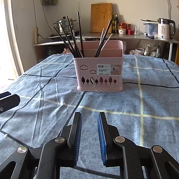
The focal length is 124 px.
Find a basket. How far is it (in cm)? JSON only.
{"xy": [99, 73], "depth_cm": 35.8}
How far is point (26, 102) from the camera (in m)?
0.36
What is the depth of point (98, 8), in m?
1.48
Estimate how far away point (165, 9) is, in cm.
119.5
